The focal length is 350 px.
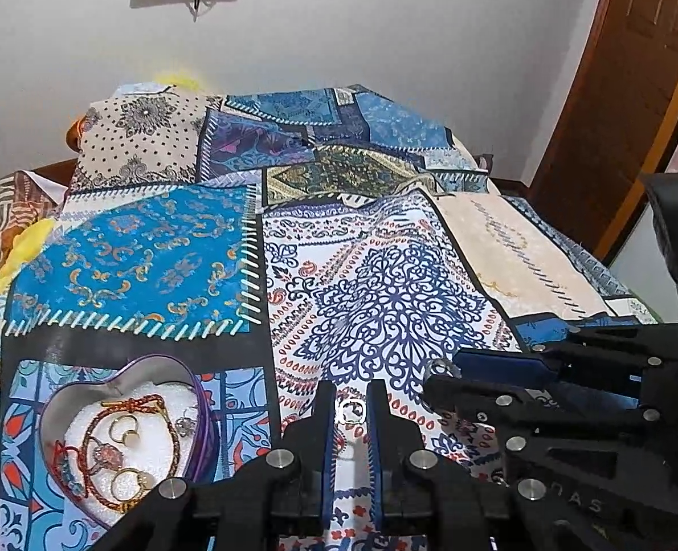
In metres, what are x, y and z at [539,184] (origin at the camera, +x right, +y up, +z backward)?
(1.286, 0.612, -1.950)

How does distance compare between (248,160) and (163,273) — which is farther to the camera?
(248,160)

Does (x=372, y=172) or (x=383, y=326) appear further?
(x=372, y=172)

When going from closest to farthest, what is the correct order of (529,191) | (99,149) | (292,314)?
(292,314), (99,149), (529,191)

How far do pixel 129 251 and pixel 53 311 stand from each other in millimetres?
89

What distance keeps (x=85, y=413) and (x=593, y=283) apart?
45.9 centimetres

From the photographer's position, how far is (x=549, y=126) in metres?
1.78

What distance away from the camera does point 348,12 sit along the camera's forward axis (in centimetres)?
114.3

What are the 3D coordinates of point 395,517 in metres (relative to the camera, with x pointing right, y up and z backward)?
(0.011, -0.051, -0.061)

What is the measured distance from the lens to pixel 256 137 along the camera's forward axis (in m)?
0.60

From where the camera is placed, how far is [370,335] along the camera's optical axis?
19.3 cm

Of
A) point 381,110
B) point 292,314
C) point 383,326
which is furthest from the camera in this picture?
point 381,110

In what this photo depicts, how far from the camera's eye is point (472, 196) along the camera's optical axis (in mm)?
430

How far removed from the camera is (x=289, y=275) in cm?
27.8

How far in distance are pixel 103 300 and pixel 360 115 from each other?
2.192ft

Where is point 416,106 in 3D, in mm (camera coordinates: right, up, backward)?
(371, 839, -1553)

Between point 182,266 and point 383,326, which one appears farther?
point 182,266

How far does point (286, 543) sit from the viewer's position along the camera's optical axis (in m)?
0.11

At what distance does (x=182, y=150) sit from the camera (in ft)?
1.64

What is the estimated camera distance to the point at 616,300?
293 mm

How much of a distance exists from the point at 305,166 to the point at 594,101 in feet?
6.38

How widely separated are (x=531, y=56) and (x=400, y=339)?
206.6 cm

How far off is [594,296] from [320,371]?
0.28 meters
